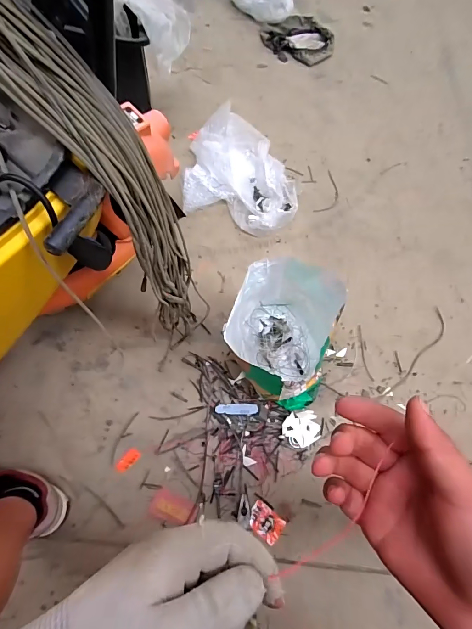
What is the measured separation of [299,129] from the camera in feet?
3.91

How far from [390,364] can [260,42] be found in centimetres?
134.9

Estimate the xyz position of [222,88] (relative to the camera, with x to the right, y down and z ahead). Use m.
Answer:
(-0.047, -0.809, 1.240)

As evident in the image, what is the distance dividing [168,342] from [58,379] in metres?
0.25

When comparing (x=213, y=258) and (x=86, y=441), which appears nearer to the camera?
(x=86, y=441)

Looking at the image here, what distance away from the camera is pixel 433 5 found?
164.3 cm

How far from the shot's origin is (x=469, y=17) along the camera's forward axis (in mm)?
1660

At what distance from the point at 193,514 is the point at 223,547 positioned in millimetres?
545

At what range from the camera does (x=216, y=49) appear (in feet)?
4.45

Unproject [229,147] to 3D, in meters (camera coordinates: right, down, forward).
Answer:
(-0.019, -0.509, 1.056)

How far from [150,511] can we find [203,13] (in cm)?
187.0

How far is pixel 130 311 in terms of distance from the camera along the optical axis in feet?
2.72

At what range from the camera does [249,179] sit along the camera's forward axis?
40.79 inches

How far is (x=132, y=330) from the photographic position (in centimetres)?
82.9

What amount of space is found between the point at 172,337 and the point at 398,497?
64.1 centimetres

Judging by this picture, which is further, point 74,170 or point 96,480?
point 96,480

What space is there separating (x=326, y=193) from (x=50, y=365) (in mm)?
895

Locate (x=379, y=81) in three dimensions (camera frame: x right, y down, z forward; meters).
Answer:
(0.551, -0.892, 1.326)

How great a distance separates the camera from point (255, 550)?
0.20 meters

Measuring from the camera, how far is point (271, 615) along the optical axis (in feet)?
2.01

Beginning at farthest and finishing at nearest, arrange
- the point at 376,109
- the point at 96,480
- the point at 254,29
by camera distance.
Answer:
the point at 254,29 → the point at 376,109 → the point at 96,480

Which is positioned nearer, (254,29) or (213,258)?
(213,258)

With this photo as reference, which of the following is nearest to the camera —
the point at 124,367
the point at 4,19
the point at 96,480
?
the point at 4,19
